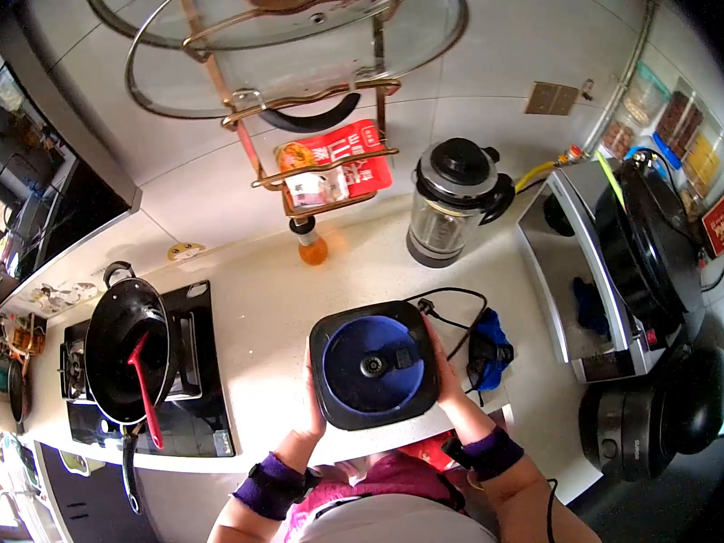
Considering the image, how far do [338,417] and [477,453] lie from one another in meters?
0.23

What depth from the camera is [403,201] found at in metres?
0.69

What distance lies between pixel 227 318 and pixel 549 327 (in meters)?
0.78

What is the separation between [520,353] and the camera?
566 millimetres

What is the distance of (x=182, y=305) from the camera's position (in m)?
0.65

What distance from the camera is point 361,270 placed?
647mm

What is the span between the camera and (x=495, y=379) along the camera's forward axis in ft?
1.71

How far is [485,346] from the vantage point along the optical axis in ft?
1.80

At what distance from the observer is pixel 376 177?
1.478 feet

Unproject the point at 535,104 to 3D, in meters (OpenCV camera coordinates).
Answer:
(0.386, -0.363, 0.442)

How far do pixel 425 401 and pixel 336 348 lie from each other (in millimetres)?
146

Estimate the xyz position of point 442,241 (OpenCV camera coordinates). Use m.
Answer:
(0.184, -0.068, 0.621)

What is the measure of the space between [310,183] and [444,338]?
421mm

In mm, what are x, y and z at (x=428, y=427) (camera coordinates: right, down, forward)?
(147, 329, 518)

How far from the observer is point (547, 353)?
0.54m

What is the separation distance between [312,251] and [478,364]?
438 mm

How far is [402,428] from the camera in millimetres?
519
